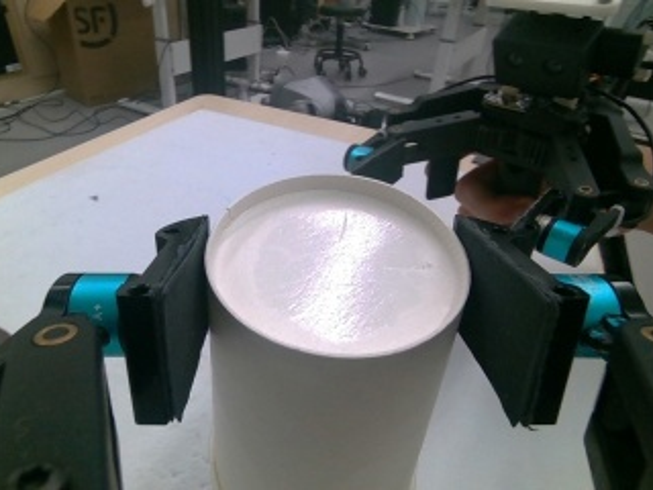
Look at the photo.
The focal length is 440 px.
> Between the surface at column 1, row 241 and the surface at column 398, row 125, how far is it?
It's about 322 mm.
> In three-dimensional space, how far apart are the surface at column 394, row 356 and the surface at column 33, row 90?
Around 3006 mm, point to point.
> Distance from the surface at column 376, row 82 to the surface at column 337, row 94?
Just about 1182 mm.
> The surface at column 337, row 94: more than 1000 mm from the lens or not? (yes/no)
yes
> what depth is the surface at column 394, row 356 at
I'd estimate 71 mm.
